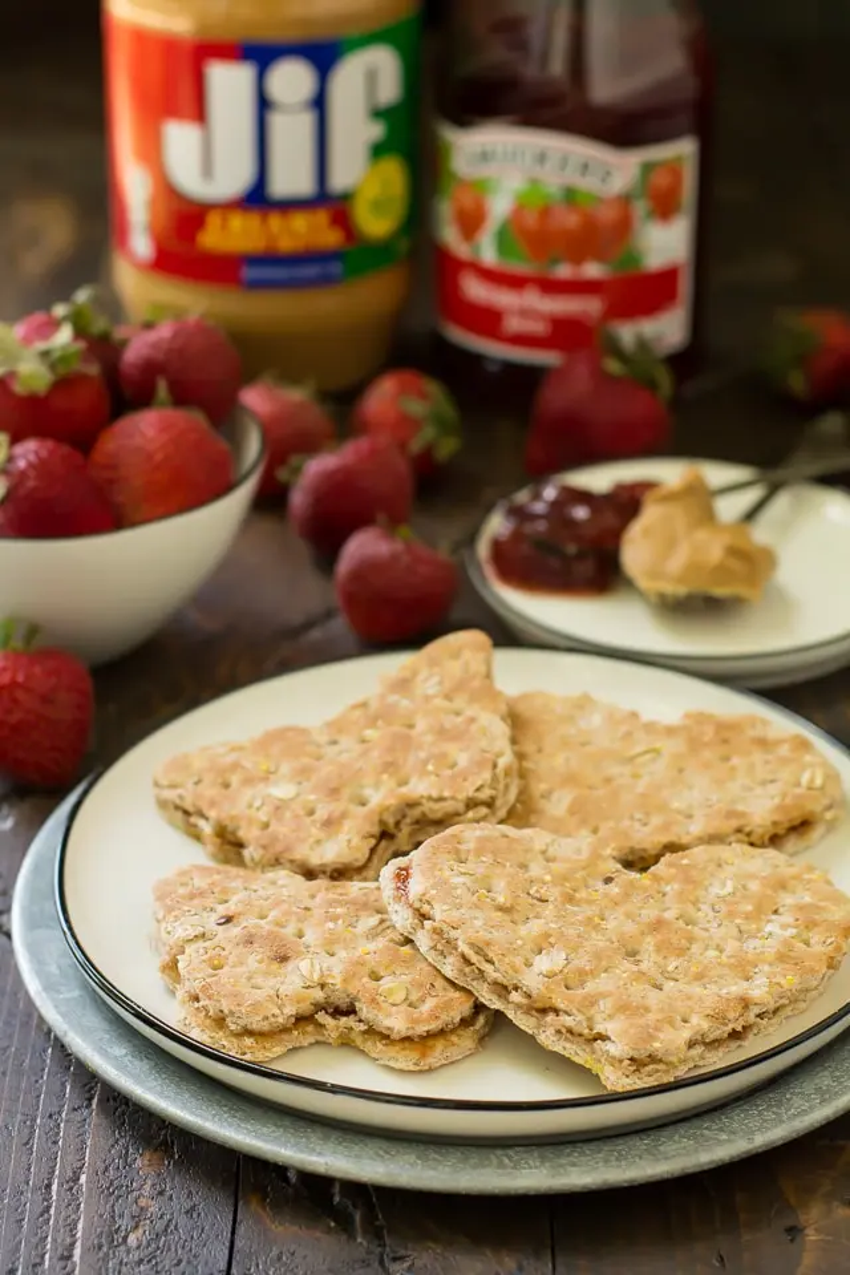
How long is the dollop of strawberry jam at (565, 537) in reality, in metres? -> 0.04
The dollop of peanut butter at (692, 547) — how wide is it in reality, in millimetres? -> 34
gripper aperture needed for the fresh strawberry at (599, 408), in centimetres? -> 3
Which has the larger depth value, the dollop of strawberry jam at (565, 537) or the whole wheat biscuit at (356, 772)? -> dollop of strawberry jam
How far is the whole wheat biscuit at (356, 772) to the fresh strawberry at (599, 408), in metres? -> 0.20
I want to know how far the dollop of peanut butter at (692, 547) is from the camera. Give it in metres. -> 0.64
